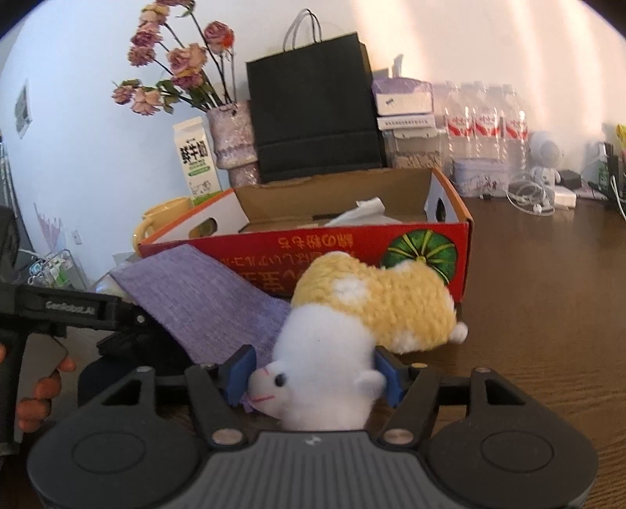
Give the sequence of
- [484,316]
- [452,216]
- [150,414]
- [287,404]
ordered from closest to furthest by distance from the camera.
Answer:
1. [150,414]
2. [287,404]
3. [484,316]
4. [452,216]

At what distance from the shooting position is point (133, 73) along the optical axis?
644mm

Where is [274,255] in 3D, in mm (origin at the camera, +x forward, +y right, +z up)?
(240, -33, 22)

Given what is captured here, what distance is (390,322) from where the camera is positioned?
0.446 ft

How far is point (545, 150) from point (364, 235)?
1.756 ft

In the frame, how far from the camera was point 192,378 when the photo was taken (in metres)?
0.083

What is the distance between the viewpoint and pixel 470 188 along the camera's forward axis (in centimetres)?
45.1

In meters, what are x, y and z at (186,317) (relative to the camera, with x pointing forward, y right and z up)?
(0.177, -0.084, -0.022)

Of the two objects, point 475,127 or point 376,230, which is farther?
point 475,127

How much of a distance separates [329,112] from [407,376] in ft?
1.734

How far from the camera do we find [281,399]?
11.5 cm

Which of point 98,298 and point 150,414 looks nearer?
point 150,414

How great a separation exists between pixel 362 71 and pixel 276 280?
1.402 feet

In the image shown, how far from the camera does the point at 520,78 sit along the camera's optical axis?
0.390 meters

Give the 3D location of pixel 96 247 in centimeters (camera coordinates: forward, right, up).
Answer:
(119.1, -112.6, 18.3)

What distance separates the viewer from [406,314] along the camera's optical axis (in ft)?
0.450

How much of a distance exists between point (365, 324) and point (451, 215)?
6.59 inches

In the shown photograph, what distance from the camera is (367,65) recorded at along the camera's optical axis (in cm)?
43.4

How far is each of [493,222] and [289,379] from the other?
0.374 metres

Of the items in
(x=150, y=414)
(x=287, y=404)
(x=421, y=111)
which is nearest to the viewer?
(x=150, y=414)

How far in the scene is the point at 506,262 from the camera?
26.0cm

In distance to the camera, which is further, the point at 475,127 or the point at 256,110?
the point at 256,110

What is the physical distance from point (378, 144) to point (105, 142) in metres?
1.050
